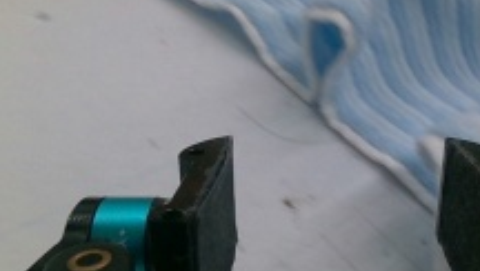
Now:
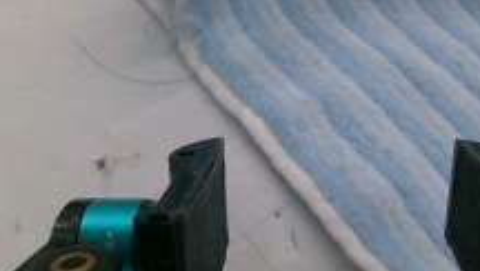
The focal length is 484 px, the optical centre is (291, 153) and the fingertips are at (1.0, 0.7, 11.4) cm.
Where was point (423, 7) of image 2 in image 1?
[479, 79]
